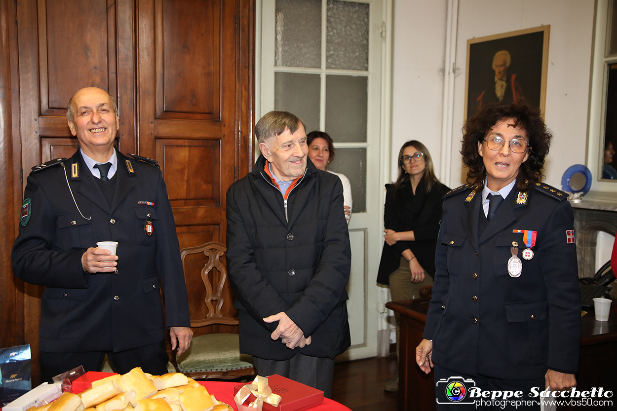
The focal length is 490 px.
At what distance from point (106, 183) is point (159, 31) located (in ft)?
5.15

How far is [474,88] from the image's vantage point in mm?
3998

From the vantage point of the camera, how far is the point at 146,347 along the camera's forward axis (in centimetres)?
202

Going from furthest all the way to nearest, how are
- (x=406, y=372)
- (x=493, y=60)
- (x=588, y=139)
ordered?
(x=493, y=60) > (x=588, y=139) > (x=406, y=372)

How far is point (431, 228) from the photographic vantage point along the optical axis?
335 centimetres

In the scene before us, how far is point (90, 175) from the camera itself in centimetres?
202

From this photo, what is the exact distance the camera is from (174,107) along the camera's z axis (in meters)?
3.30

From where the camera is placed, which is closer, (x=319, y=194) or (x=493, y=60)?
(x=319, y=194)

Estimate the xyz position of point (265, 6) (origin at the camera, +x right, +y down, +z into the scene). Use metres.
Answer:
(-0.31, -1.43, 3.52)

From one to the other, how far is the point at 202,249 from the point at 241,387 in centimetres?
194

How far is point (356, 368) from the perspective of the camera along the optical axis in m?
3.81

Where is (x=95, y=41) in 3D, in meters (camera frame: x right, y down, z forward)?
(-1.35, -1.04, 3.09)

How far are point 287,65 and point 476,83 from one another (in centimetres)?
156

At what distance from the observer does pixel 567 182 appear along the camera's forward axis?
338cm

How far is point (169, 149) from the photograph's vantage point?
10.9 ft

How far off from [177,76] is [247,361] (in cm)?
191

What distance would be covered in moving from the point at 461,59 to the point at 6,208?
3.54 metres

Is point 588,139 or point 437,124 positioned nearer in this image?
point 588,139

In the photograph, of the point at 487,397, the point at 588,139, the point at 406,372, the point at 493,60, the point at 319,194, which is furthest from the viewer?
the point at 493,60

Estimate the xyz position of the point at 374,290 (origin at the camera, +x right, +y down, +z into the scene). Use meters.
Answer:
(0.54, 0.70, 4.00)

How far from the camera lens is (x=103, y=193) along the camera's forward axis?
2.02 m

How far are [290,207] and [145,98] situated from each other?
67.1 inches

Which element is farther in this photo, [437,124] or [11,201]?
[437,124]
